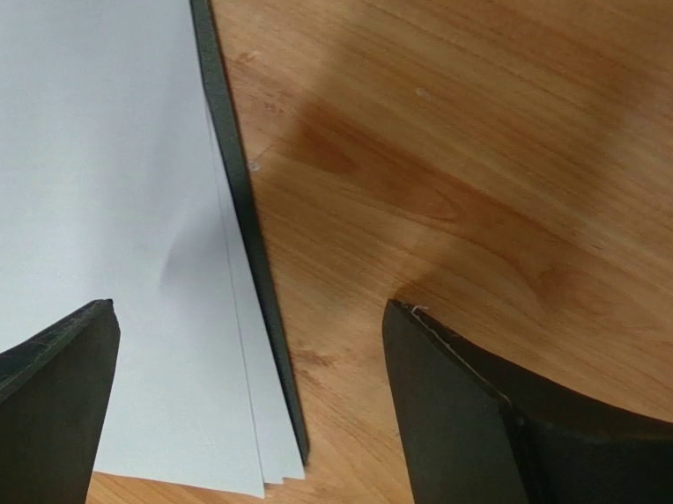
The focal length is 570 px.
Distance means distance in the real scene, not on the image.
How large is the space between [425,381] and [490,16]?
0.075m

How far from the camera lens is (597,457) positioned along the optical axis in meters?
0.061

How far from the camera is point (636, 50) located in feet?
0.393

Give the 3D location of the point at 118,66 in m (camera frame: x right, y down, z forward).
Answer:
(-0.056, -0.048, 0.138)

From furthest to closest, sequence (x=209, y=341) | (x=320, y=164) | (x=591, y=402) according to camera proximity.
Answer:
(x=209, y=341)
(x=320, y=164)
(x=591, y=402)

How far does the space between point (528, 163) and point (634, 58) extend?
0.027m

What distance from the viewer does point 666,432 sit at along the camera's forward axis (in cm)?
7.2

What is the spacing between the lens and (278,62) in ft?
0.432

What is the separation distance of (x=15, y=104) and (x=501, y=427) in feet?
0.479

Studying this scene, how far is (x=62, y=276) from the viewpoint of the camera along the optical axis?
0.171 m

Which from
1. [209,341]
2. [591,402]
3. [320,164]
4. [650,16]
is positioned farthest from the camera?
[209,341]

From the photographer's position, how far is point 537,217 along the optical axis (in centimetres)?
13.7

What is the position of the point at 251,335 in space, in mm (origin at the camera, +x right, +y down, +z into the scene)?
(-26, 25, 167)

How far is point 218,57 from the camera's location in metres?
0.133

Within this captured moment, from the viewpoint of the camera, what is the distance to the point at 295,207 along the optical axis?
0.147 metres

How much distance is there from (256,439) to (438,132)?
4.48 inches

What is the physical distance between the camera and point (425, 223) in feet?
0.468

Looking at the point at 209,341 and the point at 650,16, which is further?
the point at 209,341

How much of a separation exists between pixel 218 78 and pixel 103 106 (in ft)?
0.113

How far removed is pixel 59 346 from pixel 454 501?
77 millimetres

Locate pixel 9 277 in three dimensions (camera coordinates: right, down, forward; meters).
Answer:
(-0.110, 0.009, 0.176)

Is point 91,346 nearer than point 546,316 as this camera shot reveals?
Yes

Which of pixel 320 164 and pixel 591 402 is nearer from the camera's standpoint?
pixel 591 402
